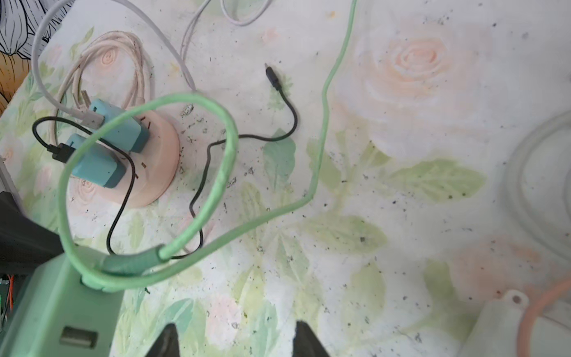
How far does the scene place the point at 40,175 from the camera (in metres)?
0.34

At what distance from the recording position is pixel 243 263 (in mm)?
234

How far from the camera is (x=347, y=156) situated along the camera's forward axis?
0.771 ft

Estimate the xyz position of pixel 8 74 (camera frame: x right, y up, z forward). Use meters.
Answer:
(-0.521, 0.185, 0.435)

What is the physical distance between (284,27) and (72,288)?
10.92 inches

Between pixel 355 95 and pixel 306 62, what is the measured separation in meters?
0.06

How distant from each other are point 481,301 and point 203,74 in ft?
0.97

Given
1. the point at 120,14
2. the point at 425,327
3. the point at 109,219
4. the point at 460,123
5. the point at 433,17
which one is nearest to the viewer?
the point at 425,327

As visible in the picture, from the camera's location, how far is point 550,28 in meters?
0.22

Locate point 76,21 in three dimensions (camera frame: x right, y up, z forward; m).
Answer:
(-0.350, 0.248, 0.408)

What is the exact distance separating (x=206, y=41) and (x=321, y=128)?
0.577 feet

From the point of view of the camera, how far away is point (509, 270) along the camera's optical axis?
0.19 m

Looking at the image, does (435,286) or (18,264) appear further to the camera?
(435,286)

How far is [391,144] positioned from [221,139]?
0.15 m

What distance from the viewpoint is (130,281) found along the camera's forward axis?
0.267 ft

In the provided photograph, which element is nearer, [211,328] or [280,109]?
[211,328]

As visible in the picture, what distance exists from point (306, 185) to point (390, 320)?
0.10 m

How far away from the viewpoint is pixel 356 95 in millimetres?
246

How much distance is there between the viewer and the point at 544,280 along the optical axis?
0.19 m

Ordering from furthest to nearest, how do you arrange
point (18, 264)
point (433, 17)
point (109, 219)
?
1. point (109, 219)
2. point (433, 17)
3. point (18, 264)

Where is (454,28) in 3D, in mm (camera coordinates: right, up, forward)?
(125, 107, 239)

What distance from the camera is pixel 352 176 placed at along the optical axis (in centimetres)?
22.9

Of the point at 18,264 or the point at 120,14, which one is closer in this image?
the point at 18,264
